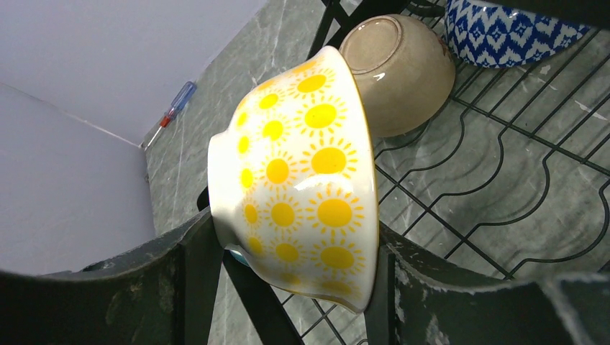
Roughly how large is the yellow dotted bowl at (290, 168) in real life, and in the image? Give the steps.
Physical size ≈ 8.3 cm
Edges: (282, 73), (301, 294)
Size in pixels = √((301 − 282)² + (294 − 73)²) = 222 px
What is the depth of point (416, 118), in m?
0.27
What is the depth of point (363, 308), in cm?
10.9
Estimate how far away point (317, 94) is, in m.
0.10
